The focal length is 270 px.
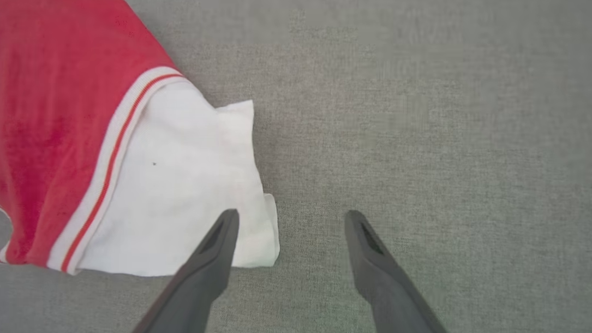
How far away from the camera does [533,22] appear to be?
7.79 inches

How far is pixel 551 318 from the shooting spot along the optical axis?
0.463ft

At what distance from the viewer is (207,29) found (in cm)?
21.9

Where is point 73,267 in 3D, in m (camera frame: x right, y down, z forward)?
(-0.133, 0.061, 0.154)

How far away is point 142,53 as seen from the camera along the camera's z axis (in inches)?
6.90

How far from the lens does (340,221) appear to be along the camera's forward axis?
0.164 m

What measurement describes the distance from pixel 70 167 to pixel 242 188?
11.5 cm

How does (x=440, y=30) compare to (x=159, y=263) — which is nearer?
(x=159, y=263)

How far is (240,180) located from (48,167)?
0.440 feet

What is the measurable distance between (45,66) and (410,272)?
265 mm

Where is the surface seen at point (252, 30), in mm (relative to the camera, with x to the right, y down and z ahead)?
(-34, -108, 214)

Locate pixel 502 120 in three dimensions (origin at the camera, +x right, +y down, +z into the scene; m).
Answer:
(0.132, -0.029, 0.174)

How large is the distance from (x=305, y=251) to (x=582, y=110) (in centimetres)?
20.1

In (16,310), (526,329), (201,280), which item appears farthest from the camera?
(16,310)

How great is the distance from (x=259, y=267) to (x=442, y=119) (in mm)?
149

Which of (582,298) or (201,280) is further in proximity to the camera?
(582,298)

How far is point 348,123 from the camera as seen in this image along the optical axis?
0.181m

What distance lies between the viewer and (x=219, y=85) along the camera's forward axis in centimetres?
20.0

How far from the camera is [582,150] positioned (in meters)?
0.165

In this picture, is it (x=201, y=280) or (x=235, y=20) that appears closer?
(x=201, y=280)

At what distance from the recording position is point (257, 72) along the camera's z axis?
0.200m

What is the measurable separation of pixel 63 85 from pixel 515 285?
30.0 centimetres

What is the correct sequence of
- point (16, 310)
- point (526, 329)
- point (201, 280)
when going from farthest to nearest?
1. point (16, 310)
2. point (526, 329)
3. point (201, 280)
